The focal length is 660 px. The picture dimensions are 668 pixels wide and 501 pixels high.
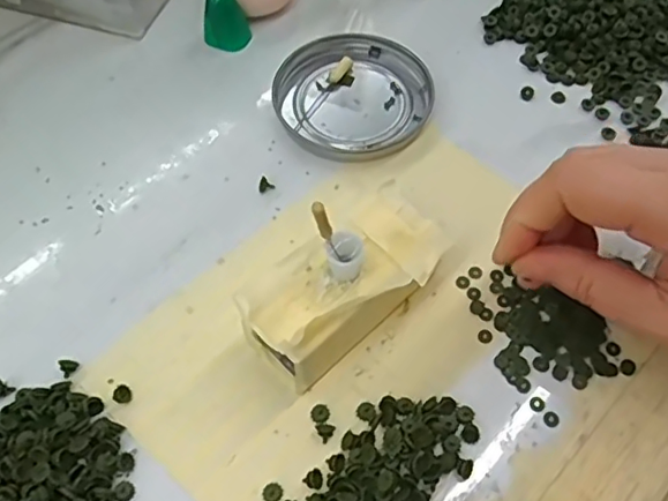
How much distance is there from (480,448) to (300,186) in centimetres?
14.3

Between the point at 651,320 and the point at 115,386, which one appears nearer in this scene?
the point at 651,320

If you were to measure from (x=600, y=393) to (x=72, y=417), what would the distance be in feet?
0.666

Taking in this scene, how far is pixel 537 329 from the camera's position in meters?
0.269

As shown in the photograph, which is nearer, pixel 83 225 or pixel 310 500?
pixel 310 500

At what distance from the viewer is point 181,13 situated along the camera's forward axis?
0.383m

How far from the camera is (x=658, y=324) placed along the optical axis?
22.3cm

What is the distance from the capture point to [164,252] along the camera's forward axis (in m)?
0.297

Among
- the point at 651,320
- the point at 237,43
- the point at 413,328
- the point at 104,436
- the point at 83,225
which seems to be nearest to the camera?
the point at 651,320

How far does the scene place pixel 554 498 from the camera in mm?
235

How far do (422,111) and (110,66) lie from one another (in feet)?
0.554

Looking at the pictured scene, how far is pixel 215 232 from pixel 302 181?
1.87 inches

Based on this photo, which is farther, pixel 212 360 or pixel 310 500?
pixel 212 360

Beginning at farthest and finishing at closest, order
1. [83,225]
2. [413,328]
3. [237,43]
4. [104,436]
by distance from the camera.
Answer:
[237,43]
[83,225]
[413,328]
[104,436]

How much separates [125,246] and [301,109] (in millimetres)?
110

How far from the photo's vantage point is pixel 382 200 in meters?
0.268

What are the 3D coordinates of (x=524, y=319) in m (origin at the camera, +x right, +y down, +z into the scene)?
(0.080, 0.029, 0.272)

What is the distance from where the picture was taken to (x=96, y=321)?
0.919 feet

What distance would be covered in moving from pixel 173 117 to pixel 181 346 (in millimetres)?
127

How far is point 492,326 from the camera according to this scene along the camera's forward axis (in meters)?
0.271

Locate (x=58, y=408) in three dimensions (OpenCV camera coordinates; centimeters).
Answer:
(-10.4, 6.0, 25.4)

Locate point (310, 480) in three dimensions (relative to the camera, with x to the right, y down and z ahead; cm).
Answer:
(-0.8, 8.4, 24.0)

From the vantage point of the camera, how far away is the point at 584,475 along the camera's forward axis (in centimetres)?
23.9
